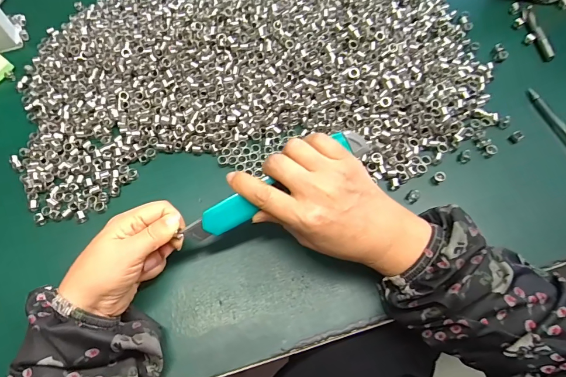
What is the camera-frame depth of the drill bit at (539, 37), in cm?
39.4
